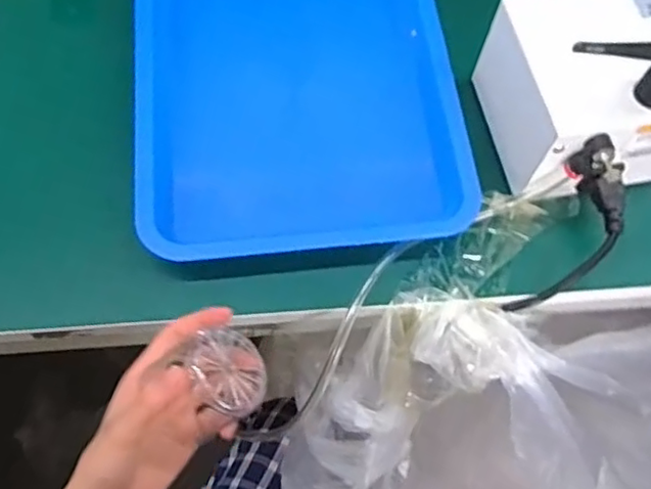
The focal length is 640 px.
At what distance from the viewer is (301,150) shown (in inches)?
23.29

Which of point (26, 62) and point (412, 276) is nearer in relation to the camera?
point (412, 276)

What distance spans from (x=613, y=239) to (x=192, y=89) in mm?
375

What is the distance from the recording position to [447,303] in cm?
49.4

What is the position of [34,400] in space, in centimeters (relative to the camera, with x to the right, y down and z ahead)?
(-48.3, 25.9, 106.5)

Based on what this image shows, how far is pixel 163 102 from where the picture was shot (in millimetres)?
556

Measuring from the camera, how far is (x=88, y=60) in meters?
0.648

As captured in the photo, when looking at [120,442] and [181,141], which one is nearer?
[120,442]

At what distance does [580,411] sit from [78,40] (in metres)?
0.650

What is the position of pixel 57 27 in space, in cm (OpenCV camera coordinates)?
(-26.1, -21.1, 62.5)

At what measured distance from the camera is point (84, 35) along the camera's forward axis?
2.084ft

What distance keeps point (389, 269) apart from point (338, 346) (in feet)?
0.234

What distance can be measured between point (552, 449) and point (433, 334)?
0.156 m

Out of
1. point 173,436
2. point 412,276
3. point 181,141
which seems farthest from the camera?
point 181,141

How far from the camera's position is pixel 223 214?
54.2 cm

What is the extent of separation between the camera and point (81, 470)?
0.381m

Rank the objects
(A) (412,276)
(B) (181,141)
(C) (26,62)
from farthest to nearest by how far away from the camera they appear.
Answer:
1. (C) (26,62)
2. (B) (181,141)
3. (A) (412,276)

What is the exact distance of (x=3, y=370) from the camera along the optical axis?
1.038 m

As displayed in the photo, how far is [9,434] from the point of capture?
1071 millimetres

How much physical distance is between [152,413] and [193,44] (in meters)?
0.361

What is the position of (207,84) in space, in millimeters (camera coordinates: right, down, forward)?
(-107, -145, 582)

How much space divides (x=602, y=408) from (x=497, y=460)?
0.424ft
